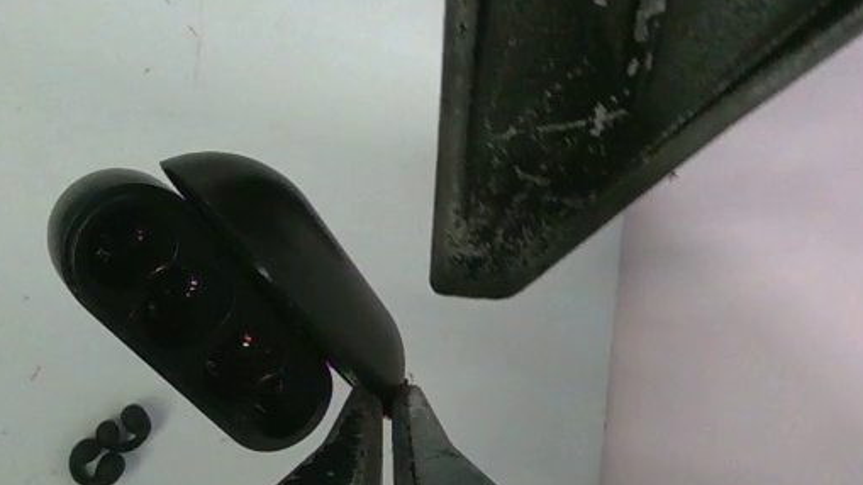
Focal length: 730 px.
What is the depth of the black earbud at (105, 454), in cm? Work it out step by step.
True size: about 4.7 cm
Opposite edges: (77, 482), (147, 413)
Size in the image = sqrt((147 - 77)^2 + (482 - 413)^2) = 98 px
Distance = focal length * true size / size in the image = 730 * 4.7 / 98 = 35.0 cm
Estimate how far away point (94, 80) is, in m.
0.357
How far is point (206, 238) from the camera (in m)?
0.126
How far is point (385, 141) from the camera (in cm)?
47.0
